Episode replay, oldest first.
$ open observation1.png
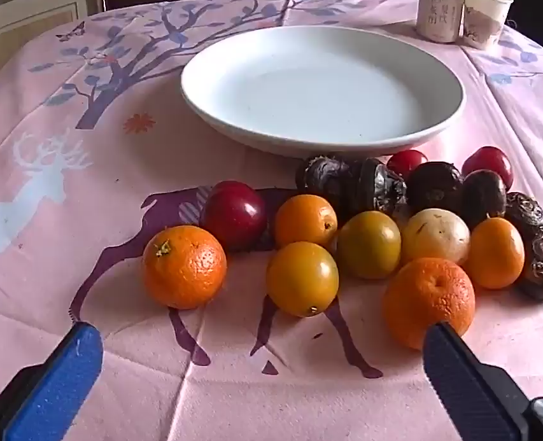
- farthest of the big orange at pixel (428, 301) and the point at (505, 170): The point at (505, 170).
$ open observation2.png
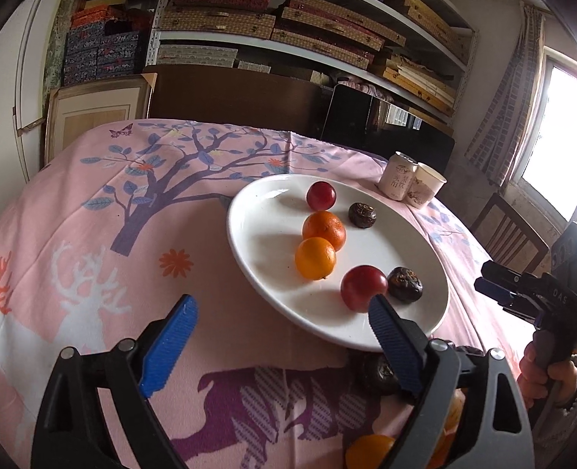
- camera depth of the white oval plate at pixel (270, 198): 28.0 cm.
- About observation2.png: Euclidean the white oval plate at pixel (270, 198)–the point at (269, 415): 22.9 cm.
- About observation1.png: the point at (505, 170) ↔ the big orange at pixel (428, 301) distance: 13.9 cm.
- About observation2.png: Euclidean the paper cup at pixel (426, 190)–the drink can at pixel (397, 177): 7.2 cm.
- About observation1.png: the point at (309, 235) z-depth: 20.9 cm.
